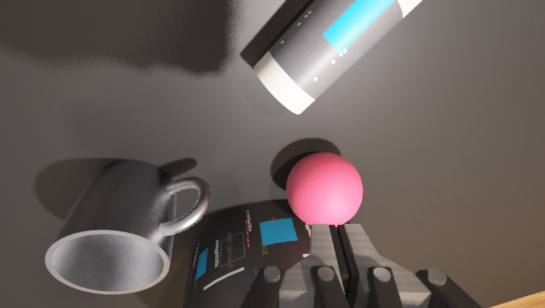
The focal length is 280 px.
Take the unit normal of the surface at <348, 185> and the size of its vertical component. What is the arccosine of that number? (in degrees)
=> 50 degrees
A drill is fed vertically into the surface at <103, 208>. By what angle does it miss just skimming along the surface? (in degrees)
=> 1 degree
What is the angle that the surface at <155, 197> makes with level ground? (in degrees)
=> 87 degrees
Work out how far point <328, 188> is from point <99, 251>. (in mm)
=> 198 millimetres
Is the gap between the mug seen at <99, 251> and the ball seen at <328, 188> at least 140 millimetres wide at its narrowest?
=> no
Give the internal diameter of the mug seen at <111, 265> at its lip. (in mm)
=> 71 millimetres
